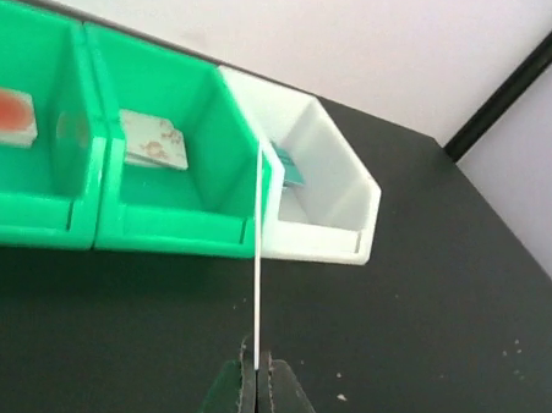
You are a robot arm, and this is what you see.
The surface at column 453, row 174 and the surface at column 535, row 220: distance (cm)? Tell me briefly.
~15.6 cm
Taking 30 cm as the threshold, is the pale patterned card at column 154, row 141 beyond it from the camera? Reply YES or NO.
YES
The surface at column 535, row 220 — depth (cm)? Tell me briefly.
Roughly 81.7 cm from the viewpoint.
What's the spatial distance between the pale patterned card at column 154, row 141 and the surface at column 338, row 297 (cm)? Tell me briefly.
My estimate is 20.7 cm.
